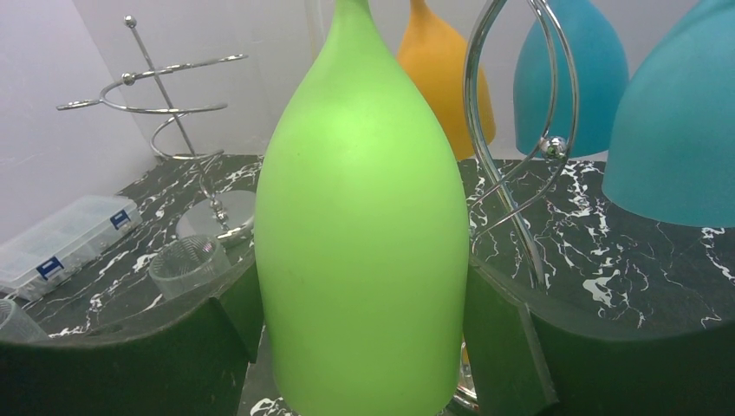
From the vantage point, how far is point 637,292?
0.383 metres

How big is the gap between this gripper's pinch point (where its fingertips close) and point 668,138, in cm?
16.7

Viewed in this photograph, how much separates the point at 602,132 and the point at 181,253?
1.285 ft

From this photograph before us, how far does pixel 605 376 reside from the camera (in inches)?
2.21

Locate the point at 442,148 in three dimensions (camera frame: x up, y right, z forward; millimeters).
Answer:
(18, 22, 110)

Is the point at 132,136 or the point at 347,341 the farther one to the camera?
the point at 132,136

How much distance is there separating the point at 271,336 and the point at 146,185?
806mm

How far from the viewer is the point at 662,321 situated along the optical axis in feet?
1.155

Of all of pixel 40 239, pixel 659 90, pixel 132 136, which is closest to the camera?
pixel 659 90

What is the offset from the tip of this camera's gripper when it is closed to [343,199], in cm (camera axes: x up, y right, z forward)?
(2.1, 0.2, -5.5)

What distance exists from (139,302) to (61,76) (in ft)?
1.892

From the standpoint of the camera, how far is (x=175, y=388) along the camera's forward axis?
75 millimetres

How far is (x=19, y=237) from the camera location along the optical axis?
23.54 inches

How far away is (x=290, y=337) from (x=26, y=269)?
0.610 meters

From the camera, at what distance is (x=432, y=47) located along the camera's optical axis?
0.279 metres

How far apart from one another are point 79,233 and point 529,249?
64.8 cm

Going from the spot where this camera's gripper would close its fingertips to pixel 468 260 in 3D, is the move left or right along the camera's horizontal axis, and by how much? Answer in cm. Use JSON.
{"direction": "right", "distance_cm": 4.2}

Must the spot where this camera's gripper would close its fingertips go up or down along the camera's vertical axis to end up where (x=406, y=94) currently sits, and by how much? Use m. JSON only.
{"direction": "up", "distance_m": 0.051}

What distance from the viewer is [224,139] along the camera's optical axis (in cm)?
85.1

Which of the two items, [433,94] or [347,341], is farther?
[433,94]

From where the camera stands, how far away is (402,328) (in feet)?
0.330

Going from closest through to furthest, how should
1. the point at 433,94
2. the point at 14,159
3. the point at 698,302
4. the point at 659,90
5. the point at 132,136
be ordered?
1. the point at 659,90
2. the point at 433,94
3. the point at 698,302
4. the point at 14,159
5. the point at 132,136

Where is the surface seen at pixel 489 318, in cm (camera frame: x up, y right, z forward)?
(-3.0, 3.5, 10.7)

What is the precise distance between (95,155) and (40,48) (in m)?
0.224

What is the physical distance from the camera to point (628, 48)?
0.509 meters

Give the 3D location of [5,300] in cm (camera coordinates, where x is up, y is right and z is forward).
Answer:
(-8.2, -33.7, 34.6)

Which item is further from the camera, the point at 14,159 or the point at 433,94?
the point at 14,159
